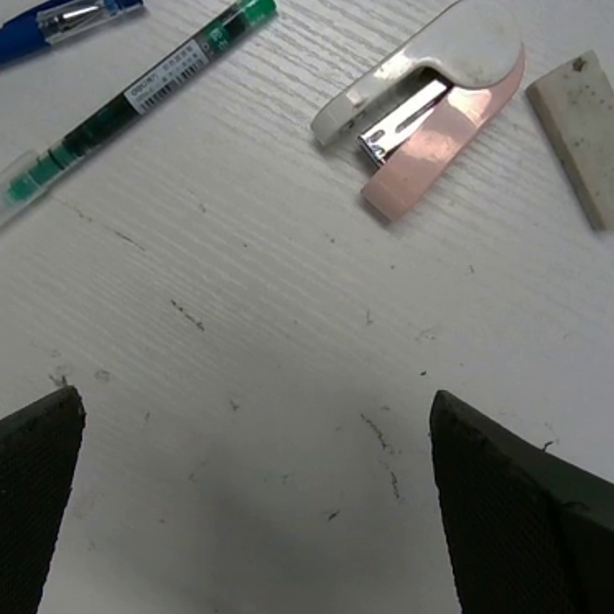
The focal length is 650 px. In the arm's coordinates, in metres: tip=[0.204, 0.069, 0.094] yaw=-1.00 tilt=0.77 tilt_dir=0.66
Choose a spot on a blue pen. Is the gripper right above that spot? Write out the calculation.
Blue pen: pixel (41, 27)
Going straight down, the gripper lands at: (285, 350)
Offset right in the image ≈ -0.082 m
Offset up in the image ≈ 0.111 m
Image right, in the arm's axes = (cos(yaw), sin(yaw)) = (cos(-1.00), sin(-1.00)) = (0.540, -0.841)
Image up, in the arm's axes = (-sin(yaw), cos(yaw)) = (0.841, 0.540)
Move = offset right · image right + offset up · image up = -0.082 · (0.540, -0.841) + 0.111 · (0.841, 0.540) = (0.049, 0.129) m
New position = tip + move = (0.204, 0.069) + (0.049, 0.129) = (0.253, 0.198) m
Length of the move = √(0.049² + 0.129²) = 0.138 m
Lined up (within 0.02 m)? 0.138 ≥ 0.02, so no
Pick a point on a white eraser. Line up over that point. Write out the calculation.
White eraser: pixel (590, 134)
Going straight down, the gripper lands at: (285, 350)
Offset right in the image ≈ 0.098 m
Offset up in the image ≈ 0.074 m
Image right, in the arm's axes = (cos(yaw), sin(yaw)) = (cos(-1.00), sin(-1.00)) = (0.540, -0.841)
Image up, in the arm's axes = (-sin(yaw), cos(yaw)) = (0.841, 0.540)
Move = offset right · image right + offset up · image up = 0.098 · (0.540, -0.841) + 0.074 · (0.841, 0.540) = (0.115, -0.042) m
New position = tip + move = (0.204, 0.069) + (0.115, -0.042) = (0.319, 0.027) m
Length of the move = √(0.115² + (-0.042)²) = 0.122 m
Lined up to begin with (within 0.02 m)? 0.122 ≥ 0.02, so no
